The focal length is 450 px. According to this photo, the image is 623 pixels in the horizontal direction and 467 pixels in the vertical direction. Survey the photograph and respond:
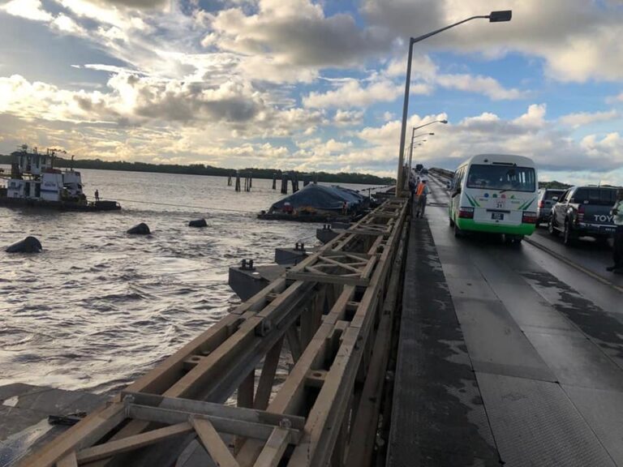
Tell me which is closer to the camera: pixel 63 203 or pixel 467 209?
pixel 467 209

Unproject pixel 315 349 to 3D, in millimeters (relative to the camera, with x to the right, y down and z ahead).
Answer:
(27, 847, 3299)

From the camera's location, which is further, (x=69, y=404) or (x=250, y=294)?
(x=250, y=294)

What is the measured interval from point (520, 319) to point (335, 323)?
16.1 ft

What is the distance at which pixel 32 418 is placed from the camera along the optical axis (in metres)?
6.23

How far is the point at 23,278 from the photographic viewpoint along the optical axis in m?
17.9

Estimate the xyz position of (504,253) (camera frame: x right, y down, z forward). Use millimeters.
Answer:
(6165, 633, 14453)

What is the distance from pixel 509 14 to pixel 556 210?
8065mm

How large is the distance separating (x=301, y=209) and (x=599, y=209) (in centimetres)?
3175

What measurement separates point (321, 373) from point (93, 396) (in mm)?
5532

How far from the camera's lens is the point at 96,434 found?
2.23 meters

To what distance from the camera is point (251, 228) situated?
39.3 metres

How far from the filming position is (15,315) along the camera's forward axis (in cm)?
1306

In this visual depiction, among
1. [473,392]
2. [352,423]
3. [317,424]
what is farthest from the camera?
[473,392]

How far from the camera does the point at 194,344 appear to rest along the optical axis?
3.24m

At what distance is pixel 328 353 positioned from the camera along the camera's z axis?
137 inches

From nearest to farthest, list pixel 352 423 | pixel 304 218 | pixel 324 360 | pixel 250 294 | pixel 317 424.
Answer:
pixel 317 424, pixel 324 360, pixel 352 423, pixel 250 294, pixel 304 218

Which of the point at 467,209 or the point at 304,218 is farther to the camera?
the point at 304,218

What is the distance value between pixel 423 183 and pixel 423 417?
2142 centimetres

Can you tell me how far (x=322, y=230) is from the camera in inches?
661

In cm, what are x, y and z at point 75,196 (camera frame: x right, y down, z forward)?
(-2504, -392, 4819)

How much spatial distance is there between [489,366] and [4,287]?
17088mm

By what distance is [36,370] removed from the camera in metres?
9.41
